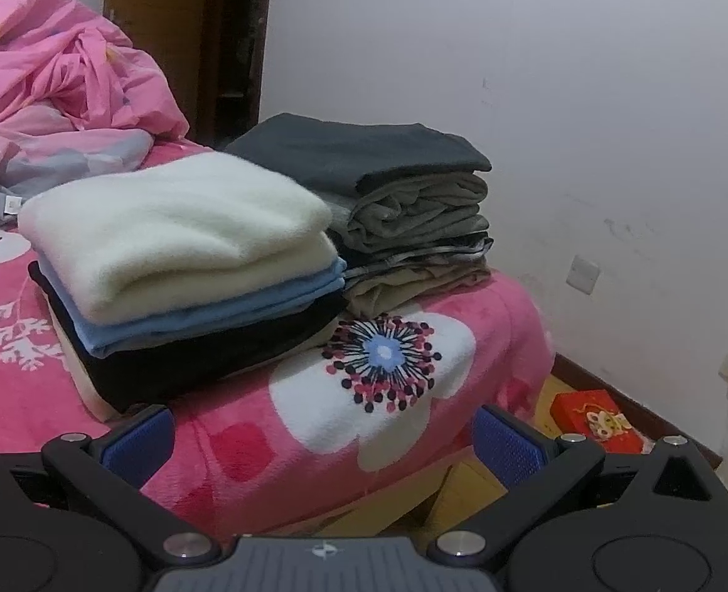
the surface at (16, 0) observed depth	699 millimeters
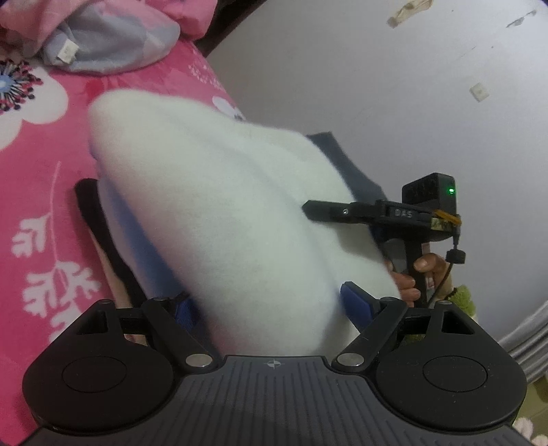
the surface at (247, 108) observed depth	1484 millimeters
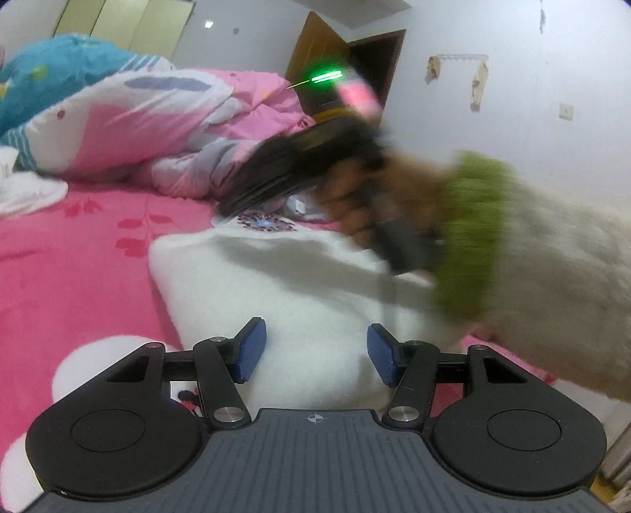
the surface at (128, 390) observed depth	62 millimeters
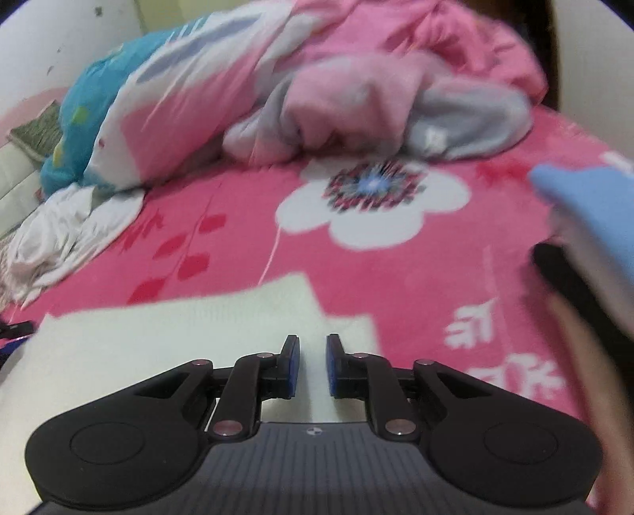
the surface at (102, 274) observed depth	369 millimeters
